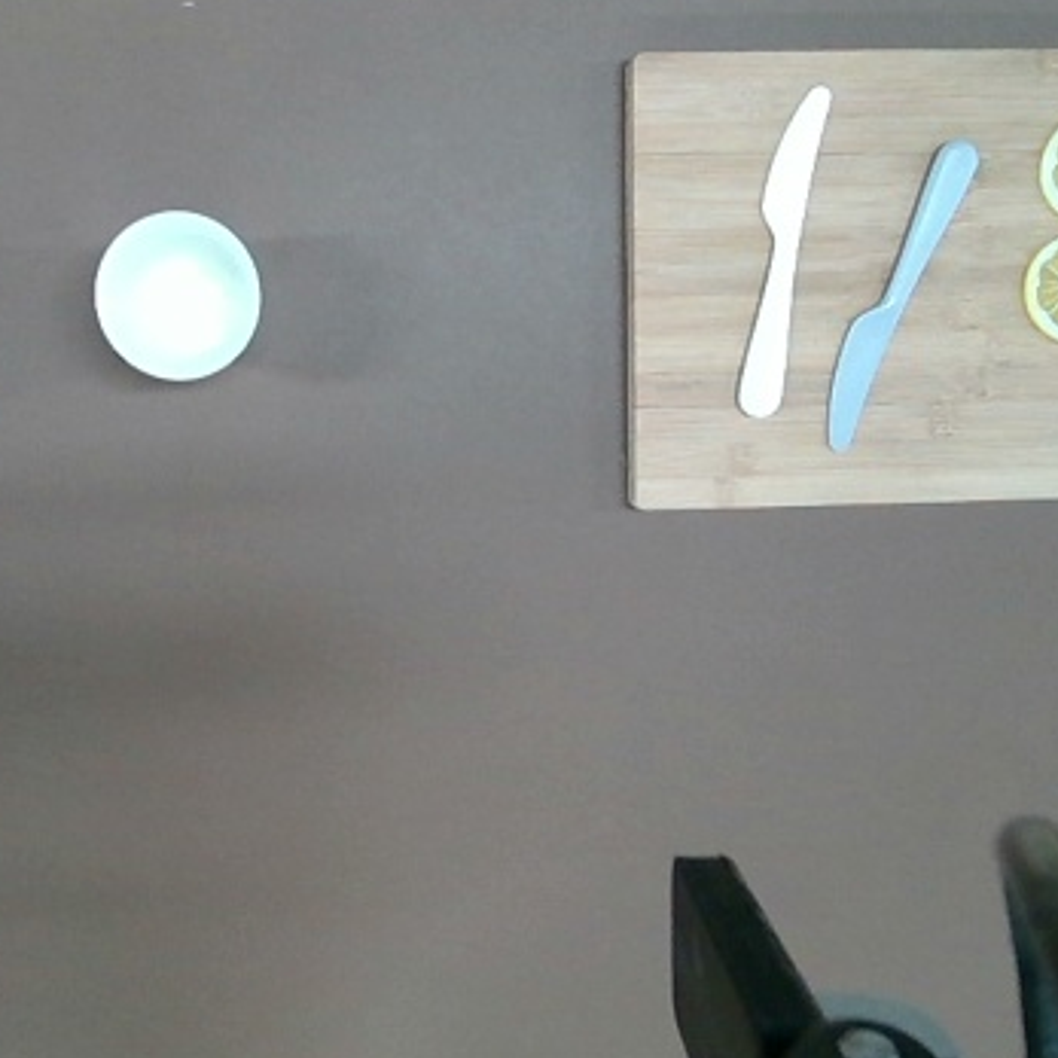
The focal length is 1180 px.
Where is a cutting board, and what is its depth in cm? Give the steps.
Position in the image: (934, 278)
Endpoints: (940, 51), (947, 502)
Size in pixels = √((947 - 940)² + (502 - 51)²) = 451 px
Actual size ≈ 24.2 cm
Distance from the camera = focal length · actual size / size in pixels = 1180 · 24.2 / 451 = 63.3 cm
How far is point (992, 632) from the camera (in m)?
0.66
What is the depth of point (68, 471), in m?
0.63
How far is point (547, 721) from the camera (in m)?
0.66
